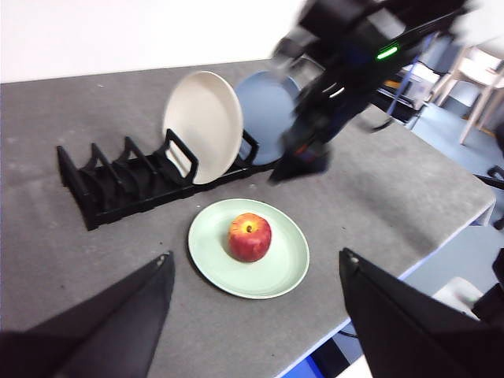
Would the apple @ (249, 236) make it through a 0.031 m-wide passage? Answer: No.
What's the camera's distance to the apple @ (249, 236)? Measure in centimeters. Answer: About 54 cm.
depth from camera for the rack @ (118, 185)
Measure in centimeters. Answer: About 61 cm.
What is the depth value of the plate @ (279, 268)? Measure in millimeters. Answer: I'd estimate 583 mm.
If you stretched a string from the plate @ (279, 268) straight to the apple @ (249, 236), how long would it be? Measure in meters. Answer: I get 0.09 m.
